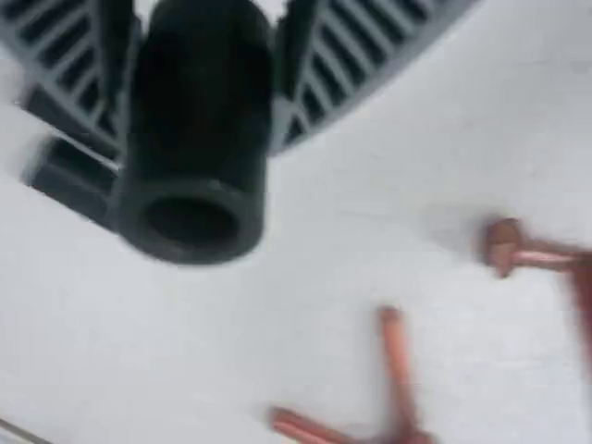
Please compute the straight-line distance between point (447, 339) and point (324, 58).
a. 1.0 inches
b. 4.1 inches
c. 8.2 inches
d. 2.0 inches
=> c
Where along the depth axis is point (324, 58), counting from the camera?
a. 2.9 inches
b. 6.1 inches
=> a
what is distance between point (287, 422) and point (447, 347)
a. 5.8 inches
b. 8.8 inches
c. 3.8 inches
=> c
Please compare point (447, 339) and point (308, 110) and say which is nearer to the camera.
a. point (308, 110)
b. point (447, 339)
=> a
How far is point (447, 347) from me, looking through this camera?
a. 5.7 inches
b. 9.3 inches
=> b
